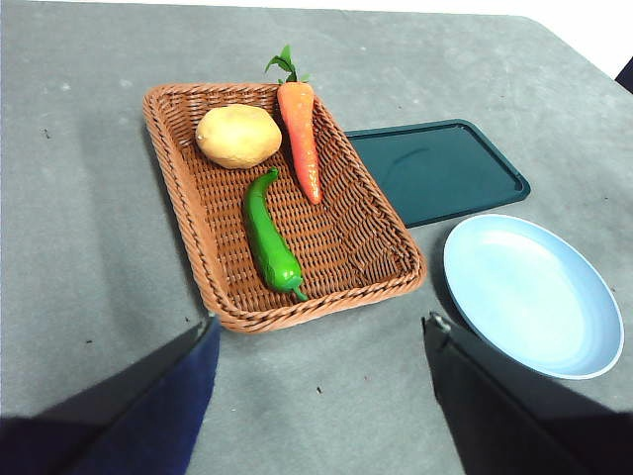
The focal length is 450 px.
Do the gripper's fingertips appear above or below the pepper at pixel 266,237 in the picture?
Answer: The gripper's fingertips appear below the pepper at pixel 266,237 in the picture.
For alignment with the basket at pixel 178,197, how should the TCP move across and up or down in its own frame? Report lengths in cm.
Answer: Move 12.1 cm to the left and 2.7 cm down.
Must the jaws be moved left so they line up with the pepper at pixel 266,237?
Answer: Yep.
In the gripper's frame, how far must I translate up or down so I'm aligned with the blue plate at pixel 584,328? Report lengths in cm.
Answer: Go 18.1 cm down.
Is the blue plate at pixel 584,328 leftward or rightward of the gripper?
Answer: Right, I think.
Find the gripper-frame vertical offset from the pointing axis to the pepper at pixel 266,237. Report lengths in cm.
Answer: For the arm to point straight at the pepper at pixel 266,237, its up/down shift in the tool frame is 6.8 cm down.
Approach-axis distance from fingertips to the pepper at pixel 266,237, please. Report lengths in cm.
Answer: 25.9 cm from the fingertips.
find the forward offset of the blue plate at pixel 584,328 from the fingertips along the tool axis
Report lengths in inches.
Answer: 11.6 in more.
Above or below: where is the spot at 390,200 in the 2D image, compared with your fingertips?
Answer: In the 2D image, the spot at 390,200 is above the fingertips.
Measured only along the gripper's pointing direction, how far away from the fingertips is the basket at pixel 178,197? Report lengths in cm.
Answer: Roughly 24.6 cm.
